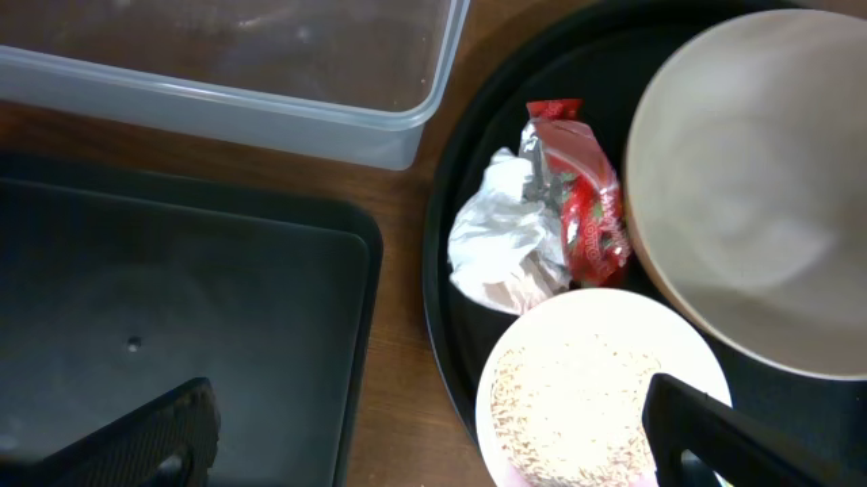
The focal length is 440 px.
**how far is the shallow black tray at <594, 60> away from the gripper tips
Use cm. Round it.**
27 cm.

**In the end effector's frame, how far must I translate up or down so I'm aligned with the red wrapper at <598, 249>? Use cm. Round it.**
You'd move 4 cm down.

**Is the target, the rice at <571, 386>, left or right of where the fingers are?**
Right, that's it.

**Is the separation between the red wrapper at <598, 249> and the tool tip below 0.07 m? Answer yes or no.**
No

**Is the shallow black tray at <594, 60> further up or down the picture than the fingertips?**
In the picture, the shallow black tray at <594, 60> appears further up.

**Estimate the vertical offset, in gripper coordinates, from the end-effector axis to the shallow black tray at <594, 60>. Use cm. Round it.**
Go 5 cm up.

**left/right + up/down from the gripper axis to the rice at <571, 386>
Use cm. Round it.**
The gripper should go 7 cm right and 9 cm down.

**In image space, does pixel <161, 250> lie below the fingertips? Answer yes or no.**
No.

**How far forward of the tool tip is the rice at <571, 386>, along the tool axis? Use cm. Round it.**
10 cm ahead.

